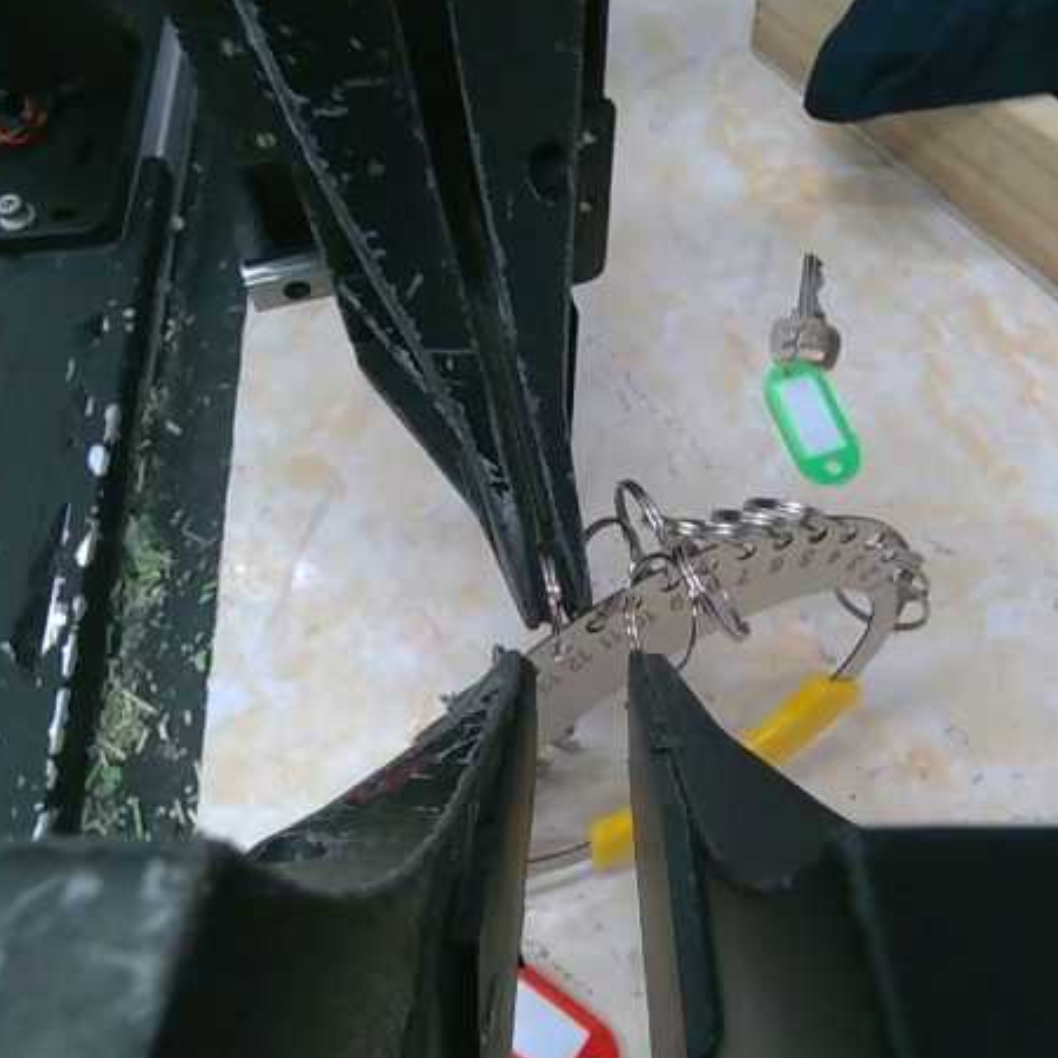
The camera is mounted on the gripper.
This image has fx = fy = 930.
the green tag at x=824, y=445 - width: 2.2 centimetres
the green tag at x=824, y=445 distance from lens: 30.9 centimetres
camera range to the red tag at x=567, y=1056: 23.1 centimetres
